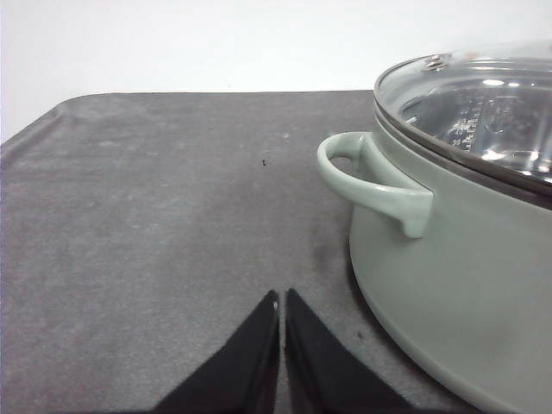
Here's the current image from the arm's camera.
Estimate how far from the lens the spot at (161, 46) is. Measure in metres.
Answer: 0.675m
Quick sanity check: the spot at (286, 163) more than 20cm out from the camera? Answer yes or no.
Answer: Yes
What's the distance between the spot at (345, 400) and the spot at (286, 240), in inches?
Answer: 11.0in
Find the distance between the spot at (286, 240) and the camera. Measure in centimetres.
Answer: 34.8cm
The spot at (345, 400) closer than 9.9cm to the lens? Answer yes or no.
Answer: Yes
